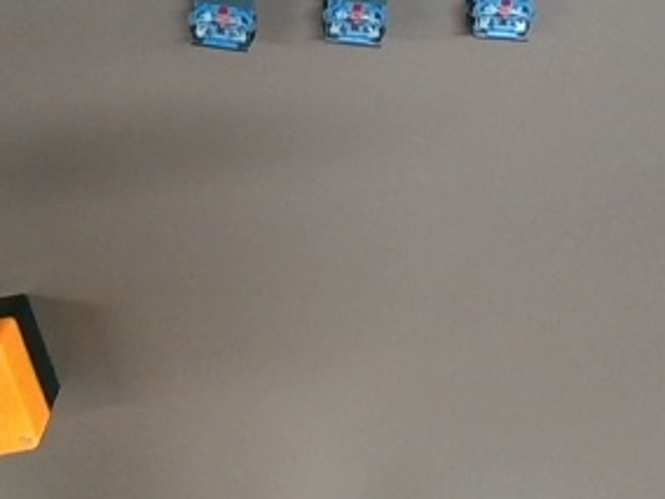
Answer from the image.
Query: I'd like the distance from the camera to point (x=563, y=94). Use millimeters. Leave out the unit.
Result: 557
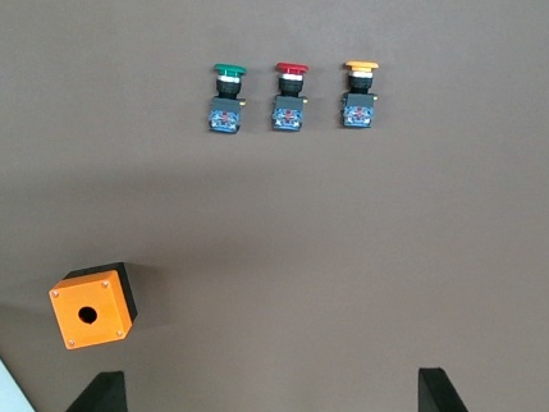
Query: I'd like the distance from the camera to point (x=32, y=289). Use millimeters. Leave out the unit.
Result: 655
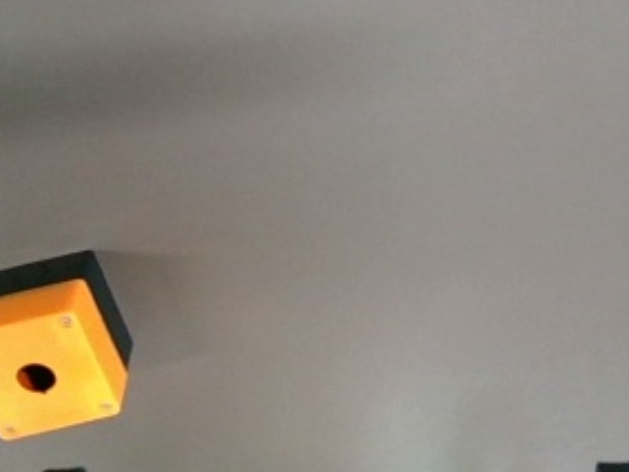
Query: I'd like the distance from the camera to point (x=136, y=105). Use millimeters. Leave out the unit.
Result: 489
